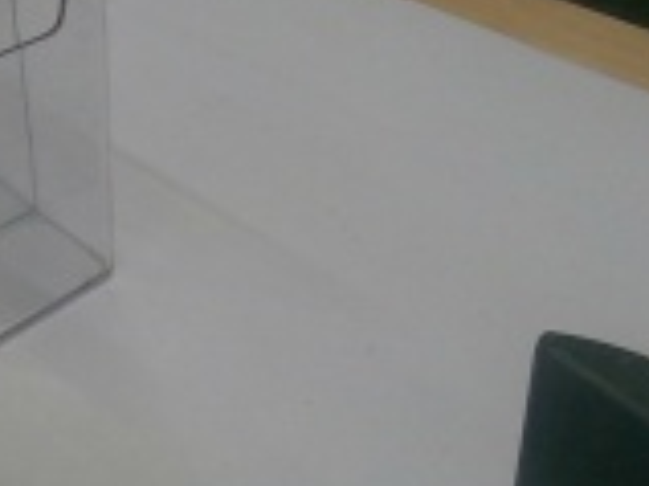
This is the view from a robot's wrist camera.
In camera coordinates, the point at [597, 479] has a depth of 9.2cm.
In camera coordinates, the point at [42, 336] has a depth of 24.8cm.
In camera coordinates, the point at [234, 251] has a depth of 29.1cm.
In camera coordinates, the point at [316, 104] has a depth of 36.7cm.
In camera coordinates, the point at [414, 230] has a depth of 31.2cm.
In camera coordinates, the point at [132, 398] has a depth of 23.6cm.
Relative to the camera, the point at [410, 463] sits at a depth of 23.4cm.
